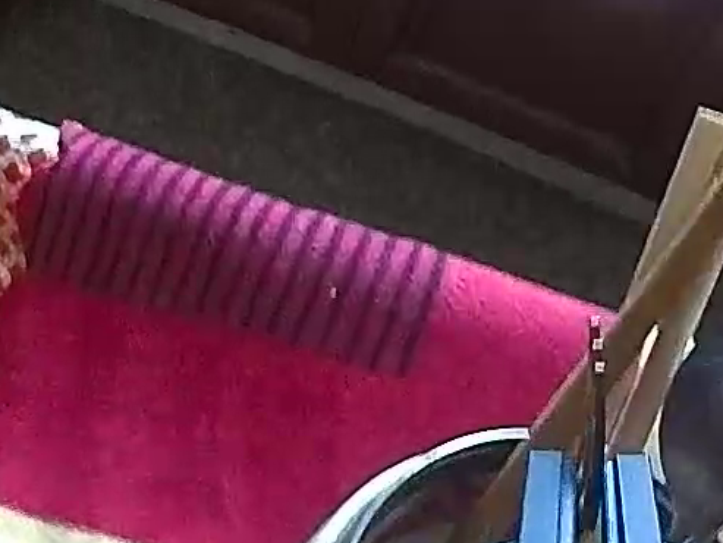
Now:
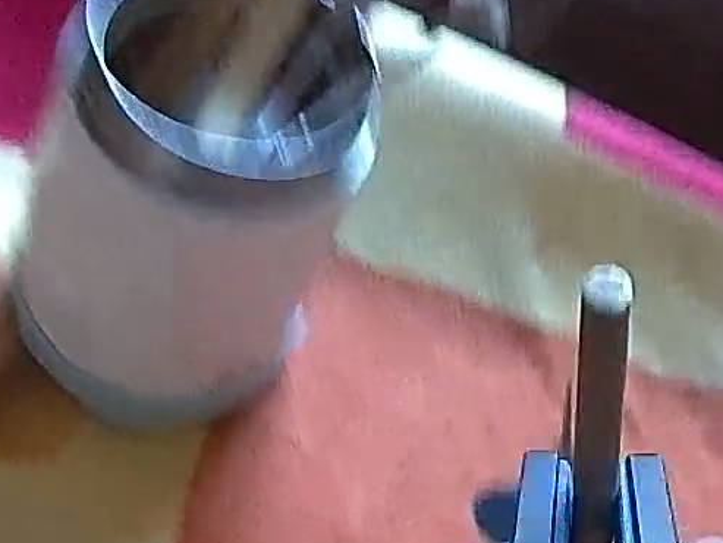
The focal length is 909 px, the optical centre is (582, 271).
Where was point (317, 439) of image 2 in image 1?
out of view
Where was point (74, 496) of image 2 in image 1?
out of view
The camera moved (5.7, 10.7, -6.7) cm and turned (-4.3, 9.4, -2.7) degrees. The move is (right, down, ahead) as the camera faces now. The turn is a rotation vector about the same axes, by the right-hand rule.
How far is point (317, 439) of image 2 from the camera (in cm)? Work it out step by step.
In image 1: out of view, so can't triangulate
Depth ~ 30.5 cm
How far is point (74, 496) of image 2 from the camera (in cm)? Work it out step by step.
In image 1: out of view, so can't triangulate
Depth ~ 24.4 cm
